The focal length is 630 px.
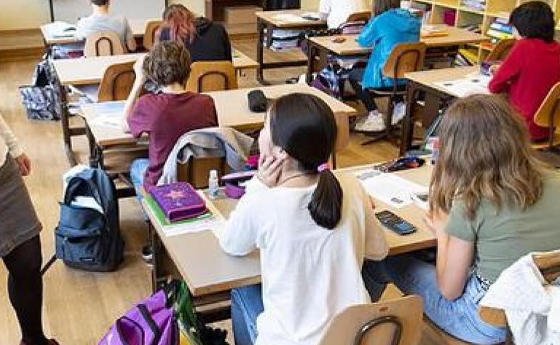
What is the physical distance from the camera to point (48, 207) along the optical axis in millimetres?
3673

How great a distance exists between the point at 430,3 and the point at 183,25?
345cm

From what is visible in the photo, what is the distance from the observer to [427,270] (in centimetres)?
211

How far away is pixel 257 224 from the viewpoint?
162 cm

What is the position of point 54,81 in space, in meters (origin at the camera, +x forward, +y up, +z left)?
(4.89, 0.73, 1.81)

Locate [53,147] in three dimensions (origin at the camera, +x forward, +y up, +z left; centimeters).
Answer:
(458, 19, 169)

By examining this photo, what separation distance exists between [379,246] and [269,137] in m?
0.45

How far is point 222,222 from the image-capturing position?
2.02 meters

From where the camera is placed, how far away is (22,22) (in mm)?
7356

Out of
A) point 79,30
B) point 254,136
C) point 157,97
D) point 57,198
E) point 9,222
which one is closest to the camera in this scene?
point 9,222

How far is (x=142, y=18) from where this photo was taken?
7894mm

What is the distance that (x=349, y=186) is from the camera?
169 centimetres

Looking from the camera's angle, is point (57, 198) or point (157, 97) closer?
point (157, 97)

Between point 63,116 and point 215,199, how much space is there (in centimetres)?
242

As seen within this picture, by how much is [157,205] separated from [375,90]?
3.04 meters

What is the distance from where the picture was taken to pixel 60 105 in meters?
4.23

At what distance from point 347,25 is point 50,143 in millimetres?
2665

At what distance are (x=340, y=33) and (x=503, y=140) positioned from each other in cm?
385

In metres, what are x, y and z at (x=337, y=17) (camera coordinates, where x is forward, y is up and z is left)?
(5.75, 1.41, -0.52)

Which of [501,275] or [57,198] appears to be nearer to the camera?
[501,275]

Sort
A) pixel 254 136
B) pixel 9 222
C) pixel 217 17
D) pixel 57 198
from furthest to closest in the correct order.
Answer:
pixel 217 17
pixel 57 198
pixel 254 136
pixel 9 222

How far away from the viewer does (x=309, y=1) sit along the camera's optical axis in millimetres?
8481
